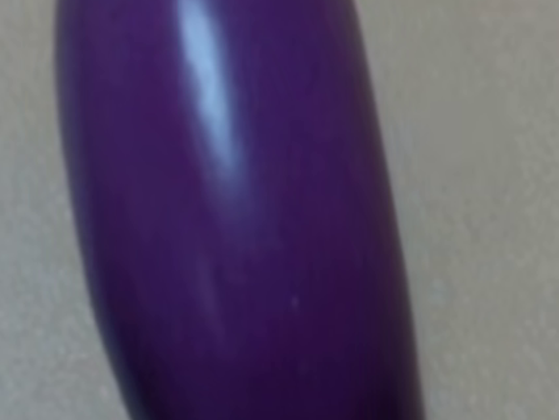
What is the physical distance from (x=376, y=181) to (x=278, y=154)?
0.061ft

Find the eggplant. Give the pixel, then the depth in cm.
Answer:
(236, 262), 10.4 cm

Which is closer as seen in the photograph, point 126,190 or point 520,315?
point 126,190

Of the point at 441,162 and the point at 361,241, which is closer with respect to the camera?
the point at 361,241

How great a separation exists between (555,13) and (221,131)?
79mm

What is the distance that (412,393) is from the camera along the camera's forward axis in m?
0.124

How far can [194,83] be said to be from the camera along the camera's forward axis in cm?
10.6

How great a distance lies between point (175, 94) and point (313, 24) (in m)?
0.022

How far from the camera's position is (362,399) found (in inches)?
4.33

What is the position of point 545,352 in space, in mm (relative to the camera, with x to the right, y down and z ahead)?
(49, 27, 150)

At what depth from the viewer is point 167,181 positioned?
10.6cm

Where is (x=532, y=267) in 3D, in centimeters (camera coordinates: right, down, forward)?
(4.7, 1.1, 15.1)

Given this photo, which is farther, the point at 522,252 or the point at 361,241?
the point at 522,252

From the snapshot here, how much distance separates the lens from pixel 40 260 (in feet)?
0.498

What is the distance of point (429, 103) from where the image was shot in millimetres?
152

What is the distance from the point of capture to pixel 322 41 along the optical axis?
11.3 cm

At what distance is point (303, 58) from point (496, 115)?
0.056 m

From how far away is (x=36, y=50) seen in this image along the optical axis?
153 millimetres
